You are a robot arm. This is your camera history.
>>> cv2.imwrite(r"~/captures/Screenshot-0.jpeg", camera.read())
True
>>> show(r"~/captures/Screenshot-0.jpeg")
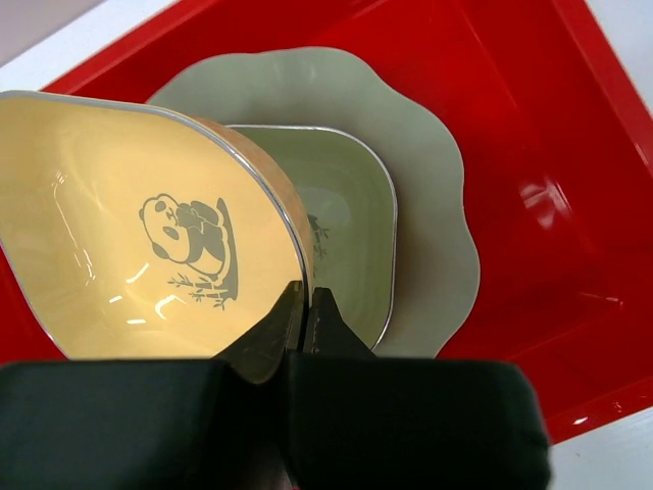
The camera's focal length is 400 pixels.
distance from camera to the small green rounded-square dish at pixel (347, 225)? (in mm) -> 249 mm
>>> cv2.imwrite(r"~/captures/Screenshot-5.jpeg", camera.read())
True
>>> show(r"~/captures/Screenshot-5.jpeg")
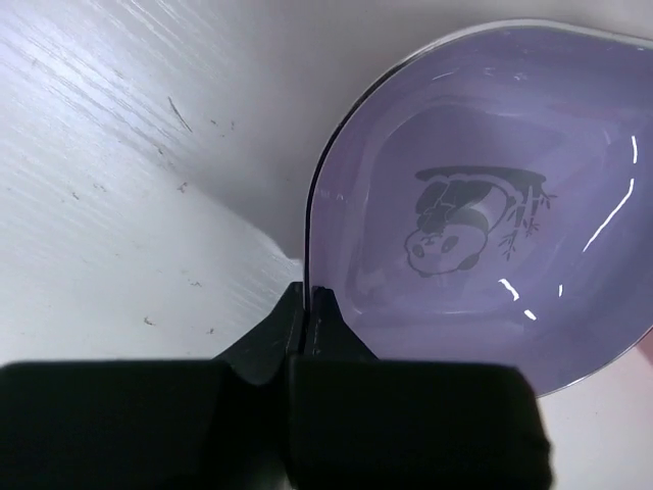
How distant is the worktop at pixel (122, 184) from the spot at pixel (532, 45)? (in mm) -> 132 mm
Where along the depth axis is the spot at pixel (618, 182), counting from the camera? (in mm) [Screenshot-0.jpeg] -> 202 mm
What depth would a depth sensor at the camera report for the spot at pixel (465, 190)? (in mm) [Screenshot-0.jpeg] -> 264 mm
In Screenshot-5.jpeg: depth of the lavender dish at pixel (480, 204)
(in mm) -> 147 mm
